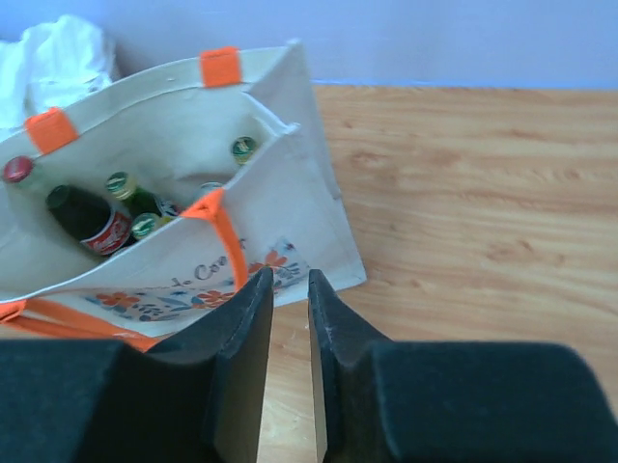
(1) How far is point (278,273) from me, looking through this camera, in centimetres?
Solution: About 38.9 centimetres.
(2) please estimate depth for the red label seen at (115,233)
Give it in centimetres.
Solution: Looks like 42.7 centimetres.
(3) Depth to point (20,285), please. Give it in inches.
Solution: Close to 13.7 inches.
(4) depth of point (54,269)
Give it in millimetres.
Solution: The depth is 372 millimetres.
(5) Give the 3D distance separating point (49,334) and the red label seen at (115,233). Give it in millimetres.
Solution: Looks like 149 millimetres.
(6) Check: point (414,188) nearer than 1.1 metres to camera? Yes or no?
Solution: Yes.
